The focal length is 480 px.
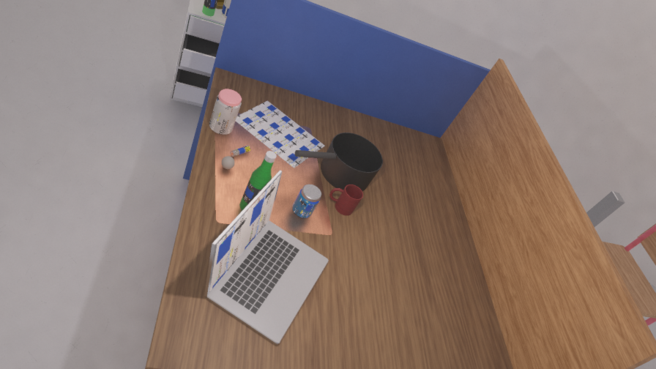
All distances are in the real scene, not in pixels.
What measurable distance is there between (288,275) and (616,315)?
33.45 inches

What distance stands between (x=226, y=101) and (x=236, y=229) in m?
0.549

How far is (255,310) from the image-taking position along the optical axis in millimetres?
1249

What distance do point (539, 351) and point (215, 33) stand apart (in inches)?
79.78

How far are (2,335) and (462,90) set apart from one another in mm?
1955

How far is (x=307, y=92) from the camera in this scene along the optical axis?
2.037 m

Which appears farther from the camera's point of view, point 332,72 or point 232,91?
point 332,72

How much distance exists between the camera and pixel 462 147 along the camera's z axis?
2046mm

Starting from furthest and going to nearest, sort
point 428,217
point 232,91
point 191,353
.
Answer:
point 428,217, point 232,91, point 191,353

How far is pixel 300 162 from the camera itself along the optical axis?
1728 millimetres

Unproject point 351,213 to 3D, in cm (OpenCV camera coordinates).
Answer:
(8.2, 9.9, 164.7)

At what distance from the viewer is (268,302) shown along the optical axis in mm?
1280

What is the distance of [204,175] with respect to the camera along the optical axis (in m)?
1.512

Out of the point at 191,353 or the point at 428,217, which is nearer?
the point at 191,353

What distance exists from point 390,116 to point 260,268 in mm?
1074

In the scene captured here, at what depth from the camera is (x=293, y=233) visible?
1492 mm

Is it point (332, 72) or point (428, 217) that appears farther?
point (332, 72)

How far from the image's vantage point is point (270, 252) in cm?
139.2

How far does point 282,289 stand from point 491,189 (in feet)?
2.988

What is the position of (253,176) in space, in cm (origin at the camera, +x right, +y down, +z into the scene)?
(-21.5, -2.4, 138.7)

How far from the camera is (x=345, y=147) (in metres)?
1.819

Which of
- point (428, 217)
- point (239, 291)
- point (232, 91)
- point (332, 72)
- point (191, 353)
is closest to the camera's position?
point (191, 353)

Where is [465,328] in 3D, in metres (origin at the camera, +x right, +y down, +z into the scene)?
(0.431, 0.451, 1.505)
